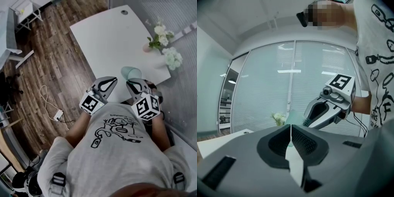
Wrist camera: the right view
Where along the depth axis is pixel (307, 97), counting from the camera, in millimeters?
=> 688mm.
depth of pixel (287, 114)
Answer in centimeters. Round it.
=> 66cm.
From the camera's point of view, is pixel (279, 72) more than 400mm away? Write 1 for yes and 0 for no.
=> 1
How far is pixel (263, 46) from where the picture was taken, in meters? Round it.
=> 0.93m.
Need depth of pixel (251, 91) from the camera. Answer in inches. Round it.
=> 30in.
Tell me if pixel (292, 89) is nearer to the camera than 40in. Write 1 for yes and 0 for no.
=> 1
